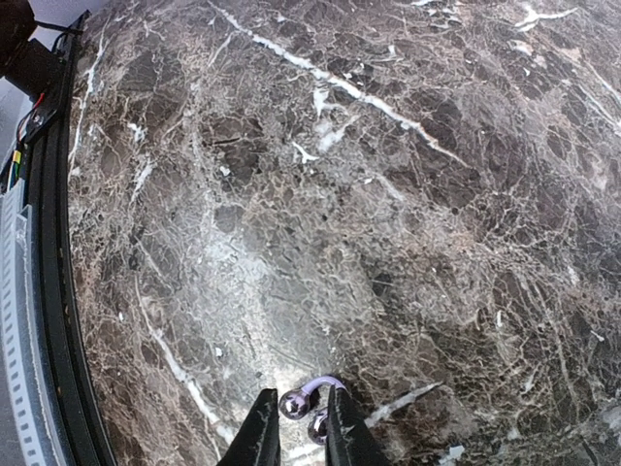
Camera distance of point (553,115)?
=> It's 13.1 cm away.
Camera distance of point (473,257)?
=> It's 12.7 cm away.
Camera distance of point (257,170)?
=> It's 17.3 cm away.
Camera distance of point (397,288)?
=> It's 13.3 cm away.
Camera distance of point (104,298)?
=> It's 18.0 cm away.
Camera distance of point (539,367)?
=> It's 10.4 cm away.
